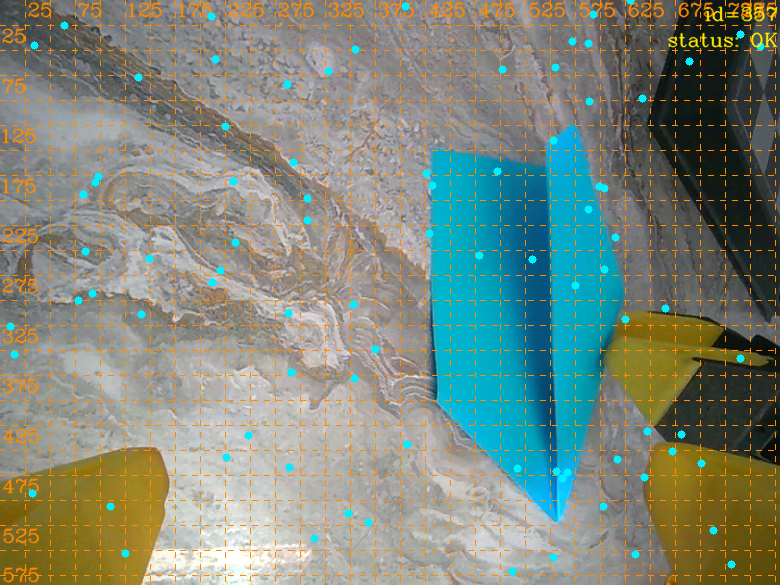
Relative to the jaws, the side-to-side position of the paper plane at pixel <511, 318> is 0.05 m to the right.
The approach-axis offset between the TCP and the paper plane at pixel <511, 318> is 0.12 m.
